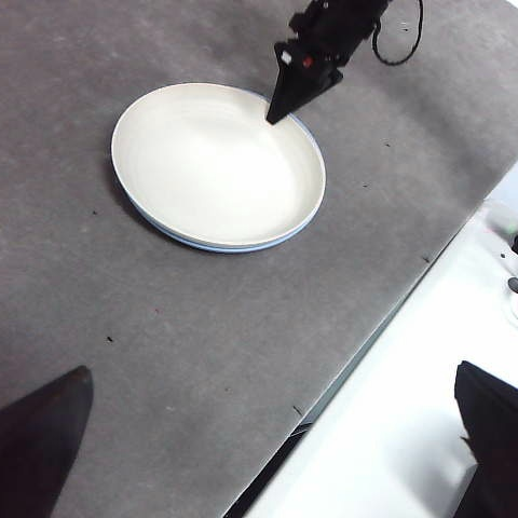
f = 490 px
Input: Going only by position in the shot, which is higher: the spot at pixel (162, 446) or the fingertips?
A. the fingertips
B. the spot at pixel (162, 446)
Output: A
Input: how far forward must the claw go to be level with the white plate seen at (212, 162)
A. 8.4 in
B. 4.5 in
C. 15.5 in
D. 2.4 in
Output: C
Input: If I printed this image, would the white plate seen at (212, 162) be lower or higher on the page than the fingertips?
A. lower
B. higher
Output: B
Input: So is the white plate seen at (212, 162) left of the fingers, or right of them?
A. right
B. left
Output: B
